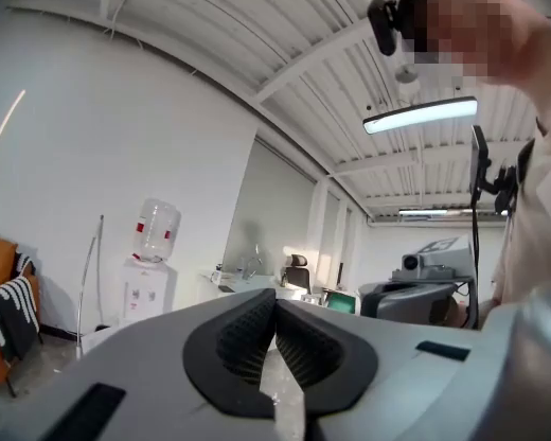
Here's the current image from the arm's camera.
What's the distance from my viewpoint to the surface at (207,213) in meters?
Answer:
1.45m, roughly.
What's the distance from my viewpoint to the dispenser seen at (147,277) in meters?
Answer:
0.85m, roughly.
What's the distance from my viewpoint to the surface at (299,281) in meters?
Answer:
2.22m, roughly.
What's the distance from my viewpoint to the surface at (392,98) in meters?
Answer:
1.29m, roughly.
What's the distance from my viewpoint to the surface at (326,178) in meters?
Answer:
3.06m, roughly.
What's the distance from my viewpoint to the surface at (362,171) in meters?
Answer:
2.60m, roughly.
